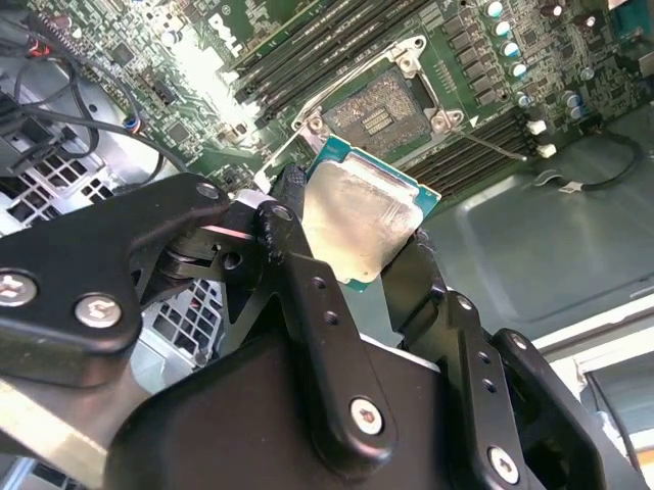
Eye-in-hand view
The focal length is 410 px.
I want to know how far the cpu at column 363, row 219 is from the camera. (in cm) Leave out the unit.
14.2
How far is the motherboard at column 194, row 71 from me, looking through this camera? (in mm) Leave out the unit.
265
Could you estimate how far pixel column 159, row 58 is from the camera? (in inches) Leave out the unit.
10.3
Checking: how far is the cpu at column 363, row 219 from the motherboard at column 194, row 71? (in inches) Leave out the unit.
7.5
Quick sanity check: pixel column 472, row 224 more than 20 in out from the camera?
No
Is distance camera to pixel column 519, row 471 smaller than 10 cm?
Yes
